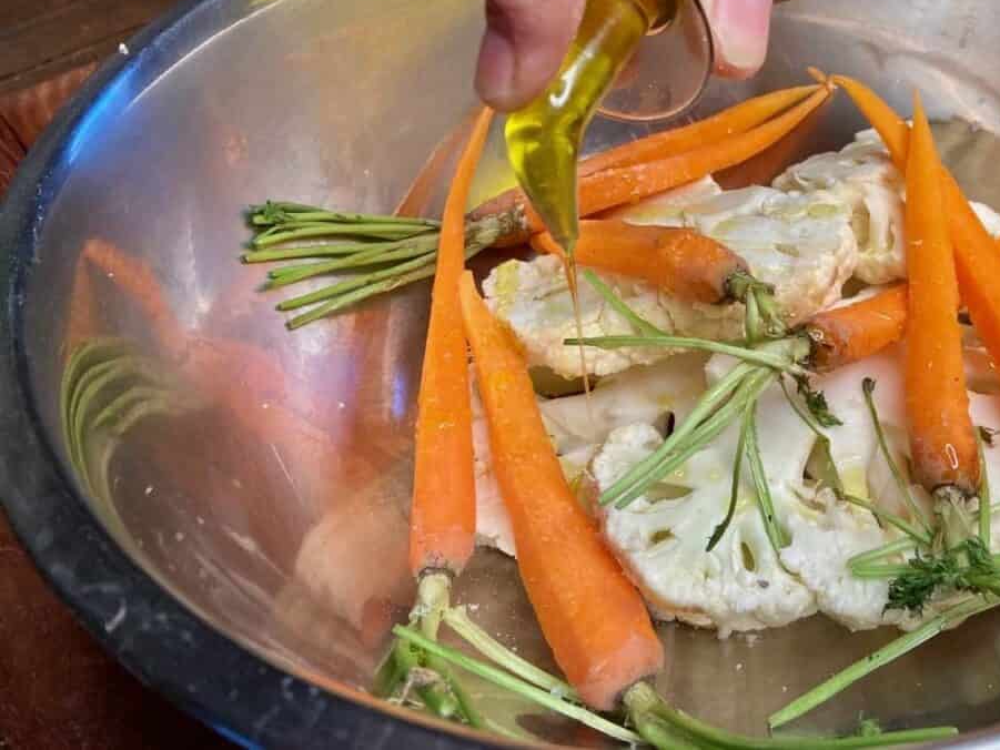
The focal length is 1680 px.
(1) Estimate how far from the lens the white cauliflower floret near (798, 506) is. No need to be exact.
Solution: 41 cm.
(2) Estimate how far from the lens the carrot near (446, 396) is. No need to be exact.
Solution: 43 cm.
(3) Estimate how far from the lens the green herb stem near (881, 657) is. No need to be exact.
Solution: 37 cm.
